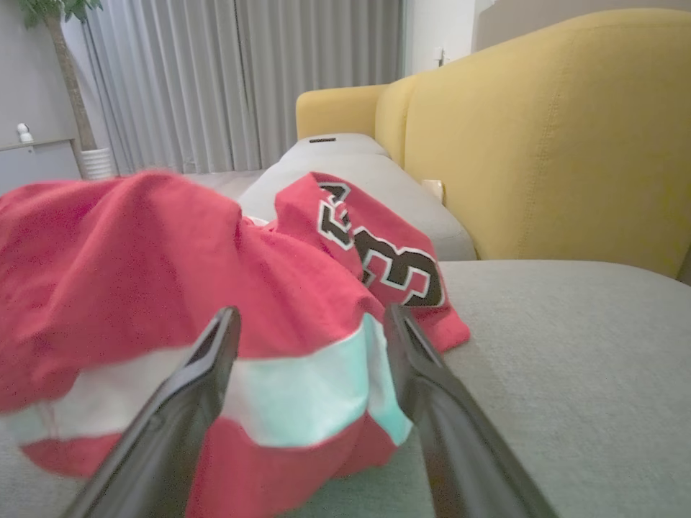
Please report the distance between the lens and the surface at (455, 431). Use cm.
about 6.7 centimeters
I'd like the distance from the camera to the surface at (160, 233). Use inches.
about 6.1 inches
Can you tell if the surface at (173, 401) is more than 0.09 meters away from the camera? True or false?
false
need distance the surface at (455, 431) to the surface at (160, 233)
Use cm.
about 14.3 centimeters
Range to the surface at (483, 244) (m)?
about 0.734 meters
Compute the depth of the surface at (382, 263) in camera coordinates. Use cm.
about 21.8 centimeters
